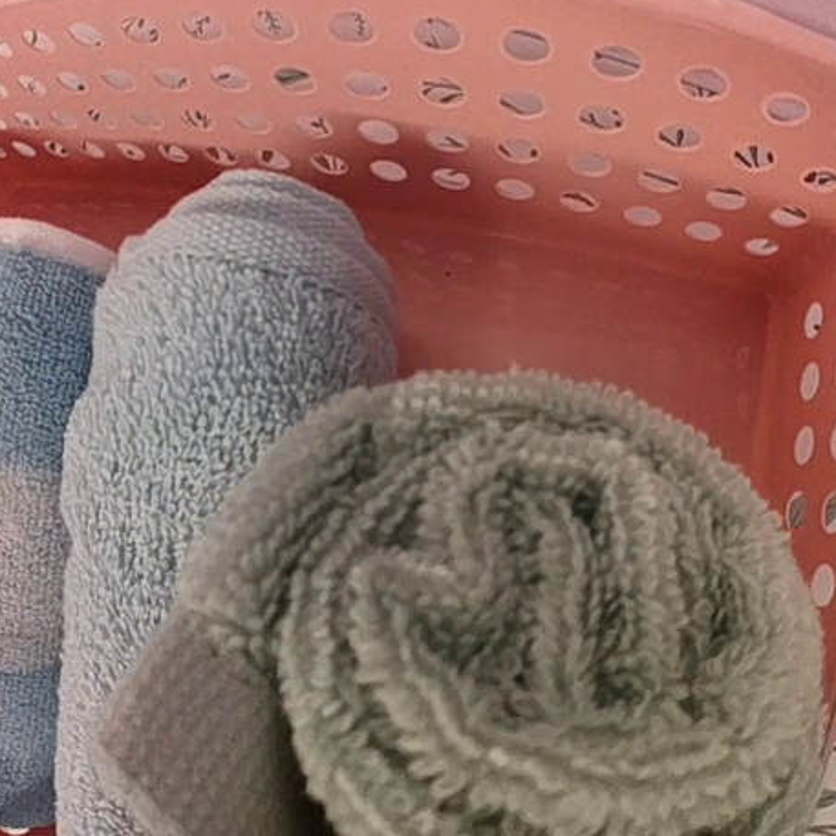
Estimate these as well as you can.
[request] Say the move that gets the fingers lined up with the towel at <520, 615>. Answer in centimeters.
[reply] 0.2 cm right; 3.8 cm up
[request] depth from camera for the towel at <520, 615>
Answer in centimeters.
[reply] 6.4 cm
